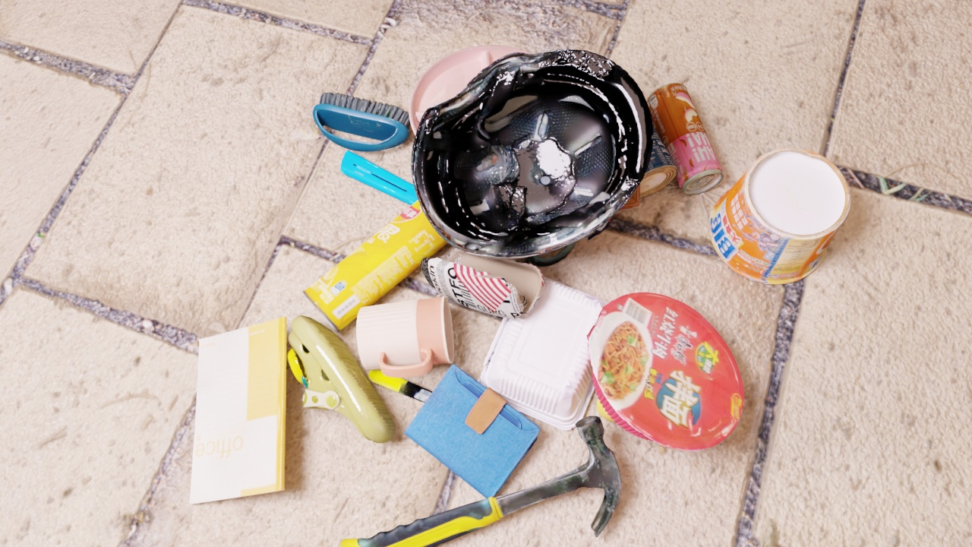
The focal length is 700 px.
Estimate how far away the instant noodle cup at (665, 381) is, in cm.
79.6
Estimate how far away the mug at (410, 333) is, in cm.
83.8
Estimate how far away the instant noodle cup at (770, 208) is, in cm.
85.6
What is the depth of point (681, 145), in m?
0.904
